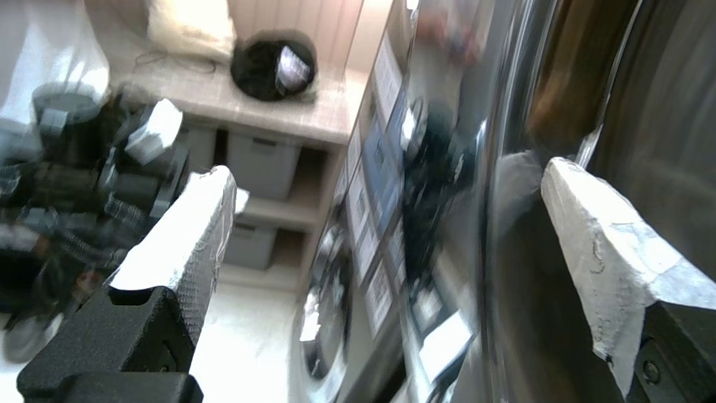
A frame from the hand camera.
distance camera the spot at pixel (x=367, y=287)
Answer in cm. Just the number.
77.8

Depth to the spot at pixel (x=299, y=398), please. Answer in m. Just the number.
1.327

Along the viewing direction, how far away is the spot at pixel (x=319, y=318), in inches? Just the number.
48.1

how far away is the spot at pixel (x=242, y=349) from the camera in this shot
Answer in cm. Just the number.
162.9

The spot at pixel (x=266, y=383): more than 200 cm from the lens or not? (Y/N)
N

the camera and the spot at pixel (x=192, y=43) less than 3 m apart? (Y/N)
Y

